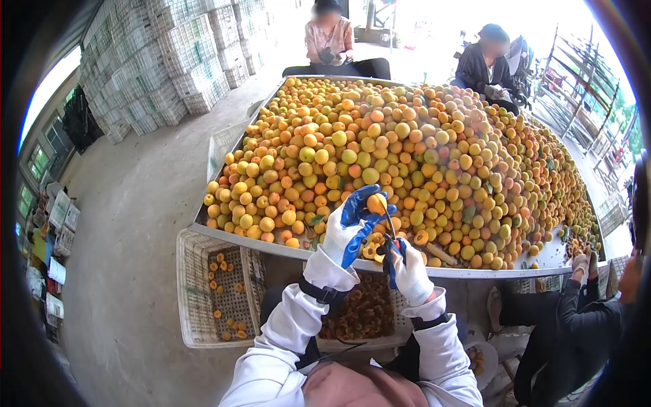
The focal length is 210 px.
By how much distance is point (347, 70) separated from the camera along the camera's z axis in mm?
1247

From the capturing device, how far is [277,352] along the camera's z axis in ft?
0.965

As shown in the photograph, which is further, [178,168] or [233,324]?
[178,168]

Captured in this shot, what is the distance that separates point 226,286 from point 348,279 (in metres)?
0.809

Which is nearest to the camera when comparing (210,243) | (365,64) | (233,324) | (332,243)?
(332,243)

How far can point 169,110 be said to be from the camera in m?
1.448

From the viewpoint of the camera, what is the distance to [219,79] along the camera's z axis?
166.5 centimetres

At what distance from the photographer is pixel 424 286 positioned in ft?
1.065

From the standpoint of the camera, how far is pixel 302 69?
48.87 inches

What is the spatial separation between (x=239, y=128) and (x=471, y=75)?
151.3cm

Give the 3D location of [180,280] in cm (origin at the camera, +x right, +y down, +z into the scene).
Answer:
(-63.7, 32.0, 64.5)

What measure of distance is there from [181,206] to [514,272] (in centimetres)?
176.8

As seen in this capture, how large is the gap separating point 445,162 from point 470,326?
0.794m

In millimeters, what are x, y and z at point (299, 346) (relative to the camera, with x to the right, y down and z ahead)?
(-65, 275, 325)

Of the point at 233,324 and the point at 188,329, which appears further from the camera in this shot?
the point at 233,324

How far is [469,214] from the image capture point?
528 millimetres

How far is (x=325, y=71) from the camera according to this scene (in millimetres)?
1247

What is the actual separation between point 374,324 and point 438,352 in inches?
18.13

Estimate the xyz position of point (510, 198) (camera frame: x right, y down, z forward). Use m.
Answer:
(0.594, -0.016, 0.511)

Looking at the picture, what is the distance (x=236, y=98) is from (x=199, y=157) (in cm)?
86.9

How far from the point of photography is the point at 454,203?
0.542 metres

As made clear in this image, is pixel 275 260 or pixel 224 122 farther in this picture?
pixel 224 122

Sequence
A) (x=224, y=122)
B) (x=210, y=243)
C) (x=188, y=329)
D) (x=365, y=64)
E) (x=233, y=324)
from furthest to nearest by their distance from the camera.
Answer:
(x=224, y=122) → (x=365, y=64) → (x=210, y=243) → (x=233, y=324) → (x=188, y=329)
